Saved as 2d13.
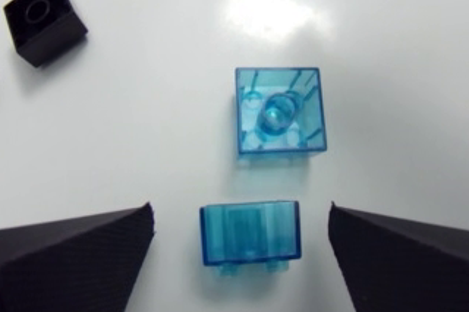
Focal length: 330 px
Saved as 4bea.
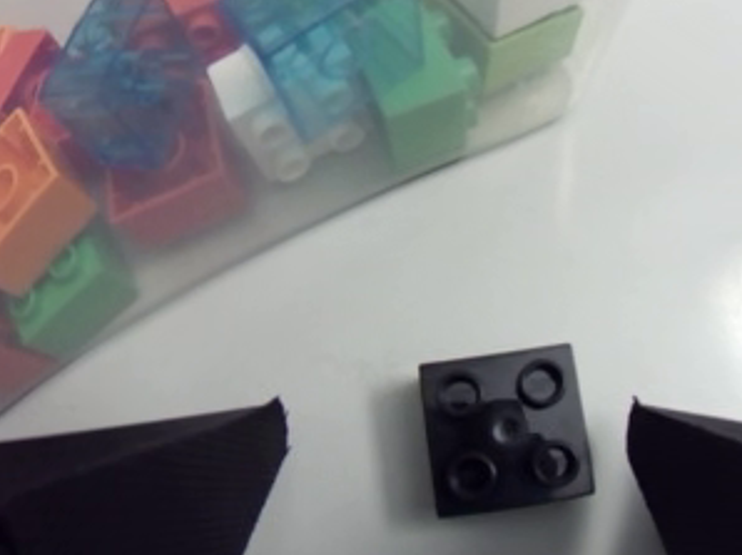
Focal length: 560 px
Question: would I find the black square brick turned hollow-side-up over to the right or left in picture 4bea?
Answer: Right.

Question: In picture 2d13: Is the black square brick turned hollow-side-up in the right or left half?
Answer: Left.

